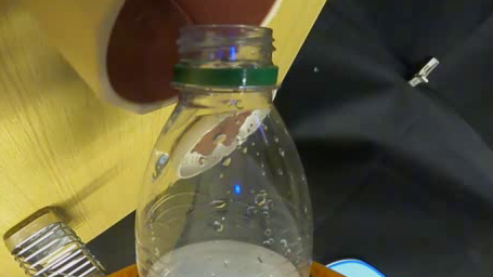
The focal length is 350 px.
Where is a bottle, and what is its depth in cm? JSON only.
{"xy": [223, 219], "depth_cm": 9.7}
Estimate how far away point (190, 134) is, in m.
0.100
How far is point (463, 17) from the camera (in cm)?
70.1
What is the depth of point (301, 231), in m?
0.105
